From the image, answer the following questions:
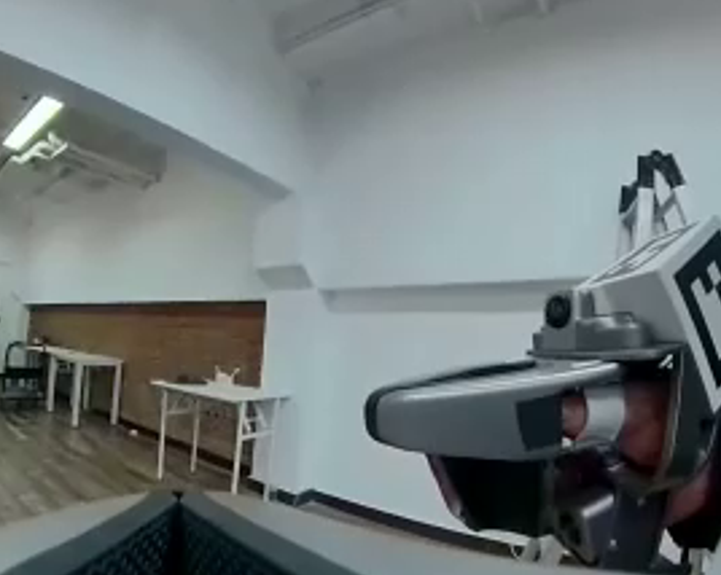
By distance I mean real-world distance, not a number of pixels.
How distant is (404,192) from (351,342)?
1.014 m

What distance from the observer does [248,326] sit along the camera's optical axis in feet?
10.524

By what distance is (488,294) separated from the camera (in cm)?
249.2

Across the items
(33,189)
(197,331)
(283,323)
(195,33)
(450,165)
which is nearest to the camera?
(195,33)

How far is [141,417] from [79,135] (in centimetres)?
312.7

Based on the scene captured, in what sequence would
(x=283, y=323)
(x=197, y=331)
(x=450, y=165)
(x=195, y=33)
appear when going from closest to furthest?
(x=195, y=33)
(x=450, y=165)
(x=283, y=323)
(x=197, y=331)

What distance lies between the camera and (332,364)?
9.194ft

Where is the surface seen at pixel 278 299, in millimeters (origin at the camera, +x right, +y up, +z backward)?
(-570, -85, -2898)

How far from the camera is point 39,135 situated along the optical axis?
2732mm

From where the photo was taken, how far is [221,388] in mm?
2589

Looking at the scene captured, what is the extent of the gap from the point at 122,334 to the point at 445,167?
356.4cm

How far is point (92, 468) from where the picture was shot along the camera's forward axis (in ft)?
7.645

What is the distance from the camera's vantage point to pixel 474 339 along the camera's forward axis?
8.160ft

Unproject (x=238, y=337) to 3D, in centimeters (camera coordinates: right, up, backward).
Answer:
(-97.3, -41.3, -323.2)

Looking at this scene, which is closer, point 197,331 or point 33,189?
point 197,331

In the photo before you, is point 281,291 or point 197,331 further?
point 197,331

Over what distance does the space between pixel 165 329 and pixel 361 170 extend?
237.6 cm

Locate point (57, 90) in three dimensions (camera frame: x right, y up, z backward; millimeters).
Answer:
(-1222, 916, -1320)

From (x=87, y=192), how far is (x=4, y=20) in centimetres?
413.7

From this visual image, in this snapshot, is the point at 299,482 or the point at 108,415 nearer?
the point at 299,482

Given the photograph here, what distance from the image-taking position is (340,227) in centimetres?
278.1

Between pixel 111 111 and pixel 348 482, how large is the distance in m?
2.620

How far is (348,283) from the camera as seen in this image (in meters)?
2.710
